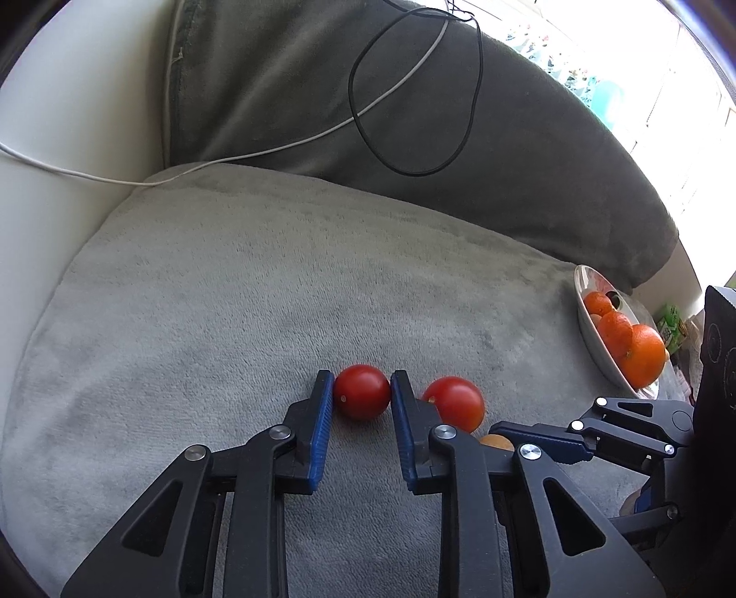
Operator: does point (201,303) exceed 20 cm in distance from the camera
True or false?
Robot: False
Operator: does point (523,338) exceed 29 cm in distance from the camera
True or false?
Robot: False
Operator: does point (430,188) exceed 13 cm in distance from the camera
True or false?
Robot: True
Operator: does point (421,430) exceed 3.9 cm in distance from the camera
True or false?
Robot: True
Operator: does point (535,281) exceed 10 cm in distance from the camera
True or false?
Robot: True
